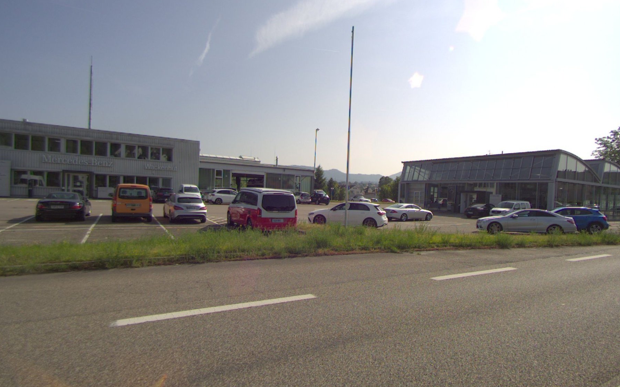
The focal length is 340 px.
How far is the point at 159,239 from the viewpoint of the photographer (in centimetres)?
988

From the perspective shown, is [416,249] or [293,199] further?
[293,199]

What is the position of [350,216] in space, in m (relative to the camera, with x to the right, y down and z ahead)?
(2.13, 1.17, 17.88)

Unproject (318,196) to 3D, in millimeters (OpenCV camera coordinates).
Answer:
(1227, 416, 46822)

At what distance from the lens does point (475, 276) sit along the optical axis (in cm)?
723

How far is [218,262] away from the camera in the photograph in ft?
28.4

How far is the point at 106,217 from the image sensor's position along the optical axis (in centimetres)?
1753

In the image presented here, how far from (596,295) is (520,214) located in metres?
13.6

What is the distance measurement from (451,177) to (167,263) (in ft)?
133

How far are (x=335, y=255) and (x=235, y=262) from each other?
116 inches

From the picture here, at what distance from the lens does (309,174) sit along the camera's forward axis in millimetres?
51781

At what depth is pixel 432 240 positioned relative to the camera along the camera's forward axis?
1242 cm

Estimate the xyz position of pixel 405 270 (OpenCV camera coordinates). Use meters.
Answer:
(2.26, 1.74, 7.98)

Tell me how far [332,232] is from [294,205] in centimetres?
239

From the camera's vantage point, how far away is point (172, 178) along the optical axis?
123 ft

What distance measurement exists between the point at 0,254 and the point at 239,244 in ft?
16.9

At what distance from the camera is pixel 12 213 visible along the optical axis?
56.3 ft

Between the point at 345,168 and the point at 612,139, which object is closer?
the point at 345,168

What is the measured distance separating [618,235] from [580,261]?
9.78 m

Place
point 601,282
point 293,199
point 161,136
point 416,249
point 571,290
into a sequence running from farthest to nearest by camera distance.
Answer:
point 161,136
point 293,199
point 416,249
point 601,282
point 571,290

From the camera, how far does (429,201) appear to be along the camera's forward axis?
4408 centimetres

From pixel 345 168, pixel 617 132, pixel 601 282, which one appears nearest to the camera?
pixel 601 282

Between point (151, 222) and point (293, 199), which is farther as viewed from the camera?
point (151, 222)
